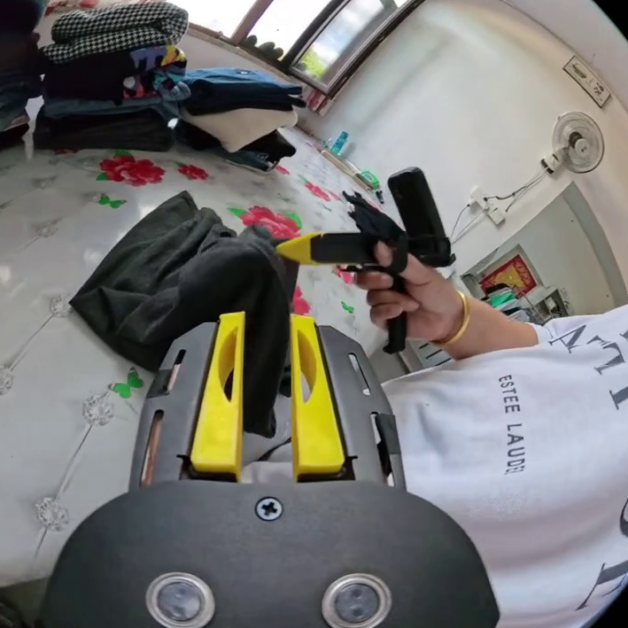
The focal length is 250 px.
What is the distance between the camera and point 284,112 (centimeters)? Looks like 69.5 cm.
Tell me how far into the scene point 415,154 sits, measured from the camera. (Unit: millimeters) About 2037 mm.
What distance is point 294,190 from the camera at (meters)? Roughly 0.925 m from the viewpoint.
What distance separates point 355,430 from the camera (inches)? Depth: 2.9 in.
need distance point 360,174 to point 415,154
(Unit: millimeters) Approximately 602 mm.
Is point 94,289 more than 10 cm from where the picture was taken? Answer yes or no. yes
